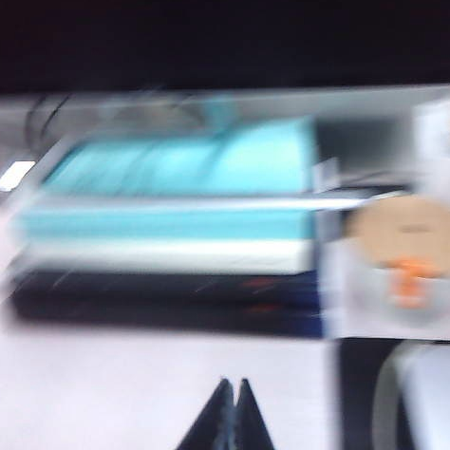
The stacked books seen at (170, 233) - right of the hand or not? Write 1 for yes and 0 for no.
=> 0
Along the approach vector, what's the offset from the TCP to the stacked books seen at (170, 233) (centimetres)? A rough figure will do.
=> about 25 cm
